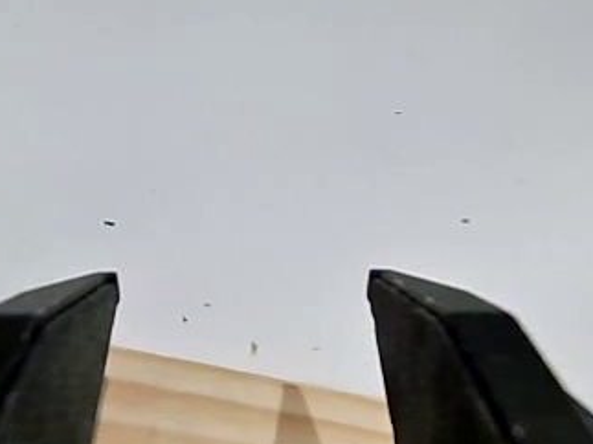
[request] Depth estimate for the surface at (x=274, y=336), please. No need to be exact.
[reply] Looks like 6 in.
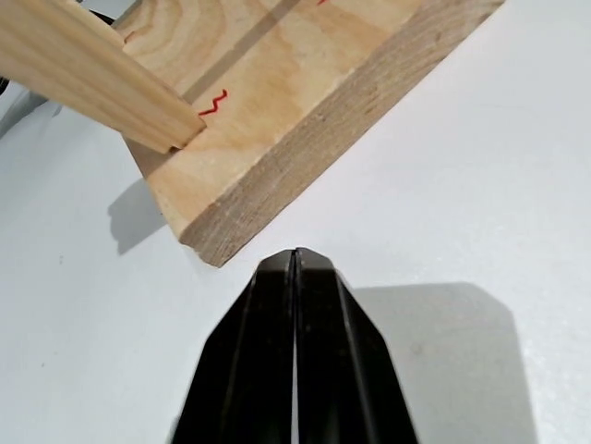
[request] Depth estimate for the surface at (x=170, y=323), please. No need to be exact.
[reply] Looks like 4 in.
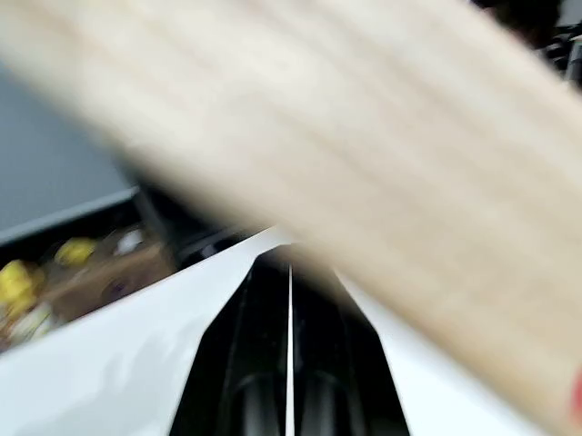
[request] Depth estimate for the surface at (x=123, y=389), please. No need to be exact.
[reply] Looks like 12 in.
